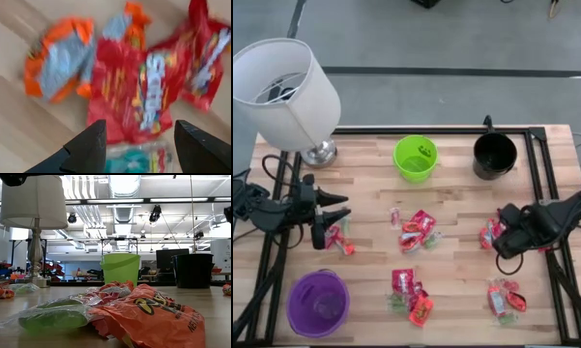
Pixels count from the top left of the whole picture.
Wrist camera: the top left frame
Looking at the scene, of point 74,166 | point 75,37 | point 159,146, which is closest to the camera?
point 74,166

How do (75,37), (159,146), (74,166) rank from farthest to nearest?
1. (159,146)
2. (75,37)
3. (74,166)

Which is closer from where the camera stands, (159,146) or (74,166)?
(74,166)

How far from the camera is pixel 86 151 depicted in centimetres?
7.2

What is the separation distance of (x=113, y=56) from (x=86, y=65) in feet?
0.068

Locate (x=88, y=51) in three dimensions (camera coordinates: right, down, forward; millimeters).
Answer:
(-19, -25, 155)

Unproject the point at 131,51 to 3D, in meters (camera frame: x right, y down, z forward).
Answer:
(0.012, -0.025, 0.152)

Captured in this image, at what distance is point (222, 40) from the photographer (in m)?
0.154

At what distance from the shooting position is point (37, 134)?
0.571 feet

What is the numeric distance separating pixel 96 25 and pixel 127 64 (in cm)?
4.2

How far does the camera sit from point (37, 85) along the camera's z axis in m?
0.154

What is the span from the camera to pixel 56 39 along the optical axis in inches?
6.07

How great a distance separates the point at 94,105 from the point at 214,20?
0.359 feet

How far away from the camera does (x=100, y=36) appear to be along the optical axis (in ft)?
0.550

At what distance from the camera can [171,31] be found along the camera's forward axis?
0.171m

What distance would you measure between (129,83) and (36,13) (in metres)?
0.088

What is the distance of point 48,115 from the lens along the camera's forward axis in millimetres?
173

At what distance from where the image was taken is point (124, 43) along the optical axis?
15.4 cm

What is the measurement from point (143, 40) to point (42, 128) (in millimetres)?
106

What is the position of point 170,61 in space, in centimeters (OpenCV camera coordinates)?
(4.0, -1.8, 15.5)

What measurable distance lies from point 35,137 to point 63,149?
111 millimetres

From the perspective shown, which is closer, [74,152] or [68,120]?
[74,152]
